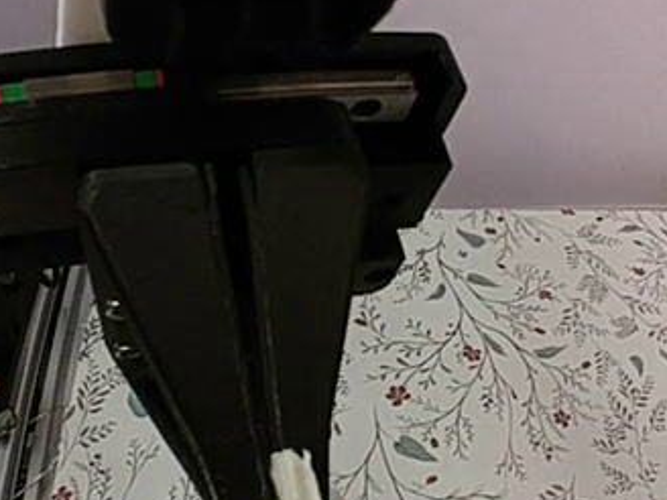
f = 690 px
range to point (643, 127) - 724 mm
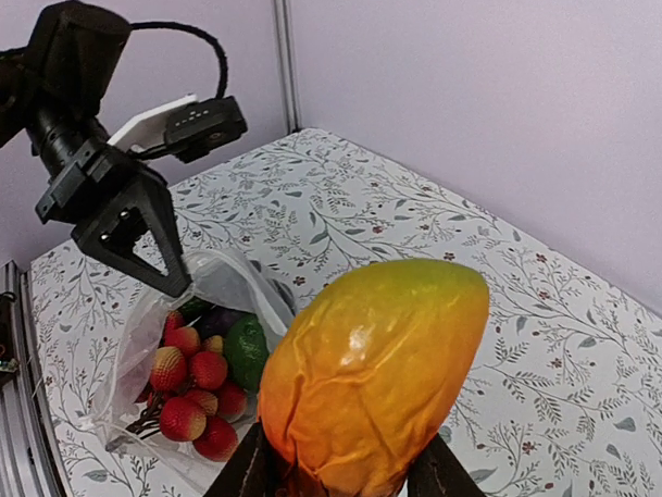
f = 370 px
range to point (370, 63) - 634 mm
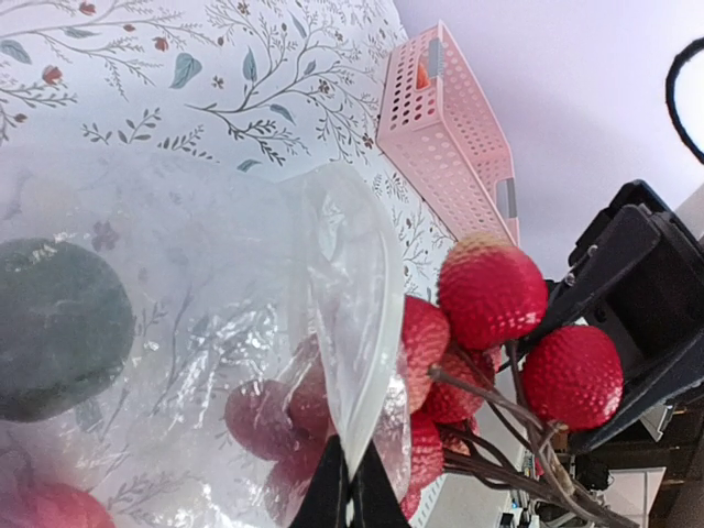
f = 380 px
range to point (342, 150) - 336 mm
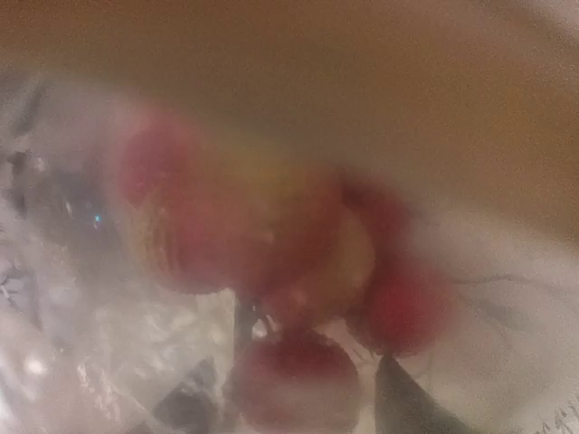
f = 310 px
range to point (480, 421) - 91 mm
